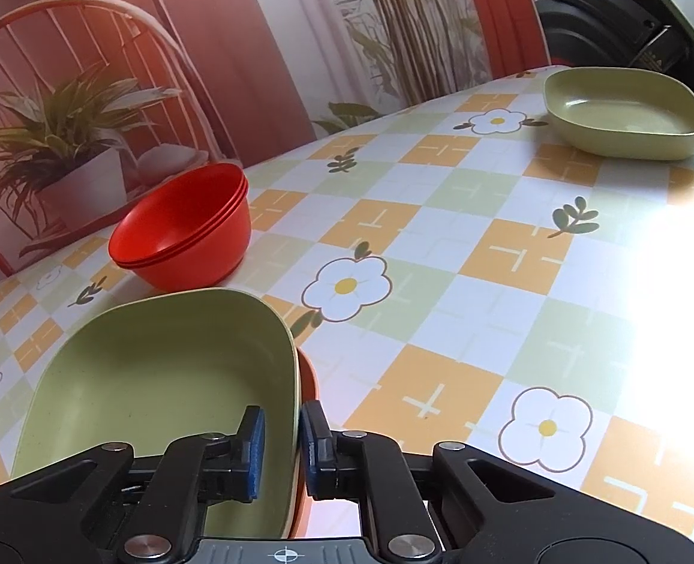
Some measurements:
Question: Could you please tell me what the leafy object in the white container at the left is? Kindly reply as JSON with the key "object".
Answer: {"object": "potted plant"}

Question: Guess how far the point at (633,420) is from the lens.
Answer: 0.162 m

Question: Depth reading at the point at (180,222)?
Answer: 0.367 m

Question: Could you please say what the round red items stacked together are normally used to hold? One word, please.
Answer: Food

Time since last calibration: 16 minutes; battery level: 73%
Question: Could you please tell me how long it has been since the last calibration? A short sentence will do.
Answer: It has been 16 minutes since the last calibration.

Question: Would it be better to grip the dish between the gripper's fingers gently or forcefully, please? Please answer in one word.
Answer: Gently

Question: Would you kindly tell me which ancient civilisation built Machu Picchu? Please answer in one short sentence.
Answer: Machu Picchu was built by the Inca civilisation.

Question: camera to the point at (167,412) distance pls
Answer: 0.181 m

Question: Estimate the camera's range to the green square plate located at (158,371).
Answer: 0.195 m

